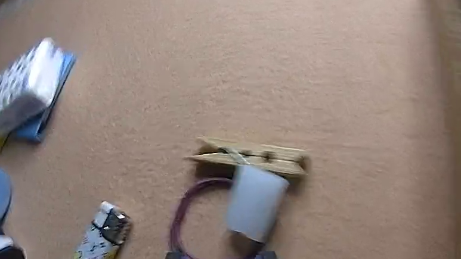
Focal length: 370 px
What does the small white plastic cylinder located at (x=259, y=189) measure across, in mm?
about 20 millimeters

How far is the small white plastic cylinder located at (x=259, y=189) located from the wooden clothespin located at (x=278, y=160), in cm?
about 3 centimeters

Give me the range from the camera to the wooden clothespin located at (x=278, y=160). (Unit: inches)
about 7 inches

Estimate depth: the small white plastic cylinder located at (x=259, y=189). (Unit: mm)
about 147 millimeters

